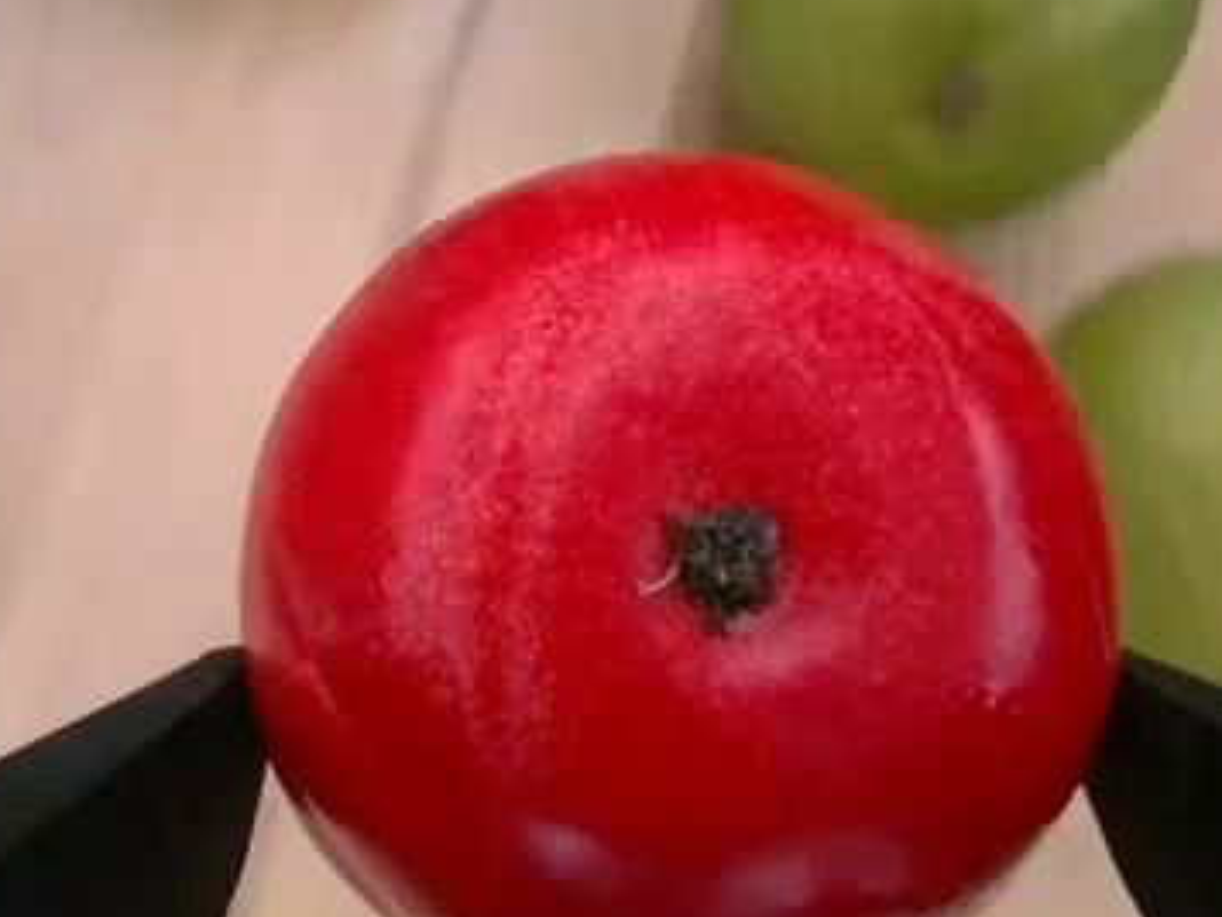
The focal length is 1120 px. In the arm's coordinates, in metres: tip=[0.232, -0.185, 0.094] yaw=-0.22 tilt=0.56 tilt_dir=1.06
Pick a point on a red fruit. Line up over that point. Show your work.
Red fruit: pixel (681, 558)
Spot straight below the gripper: (667, 713)
Gap right in the picture ≈ -0.007 m
Gap up in the picture ≈ 0.011 m
Picture right, in the arm's axes = (cos(yaw), sin(yaw)) = (cos(-0.22), sin(-0.22)) = (0.976, -0.218)
Picture up, in the arm's axes = (-sin(yaw), cos(yaw)) = (0.218, 0.976)
Move = gap right × picture right + gap up × picture up = -0.007 × (0.976, -0.218) + 0.011 × (0.218, 0.976) = (-0.004, 0.012) m
Goal = tip + move = (0.232, -0.185) + (-0.004, 0.012) = (0.228, -0.173) m
Length of the move = √((-0.004)² + 0.012²) = 0.013 m
Lined up before moving (within 0.02 m)? 0.013 < 0.02, so yes
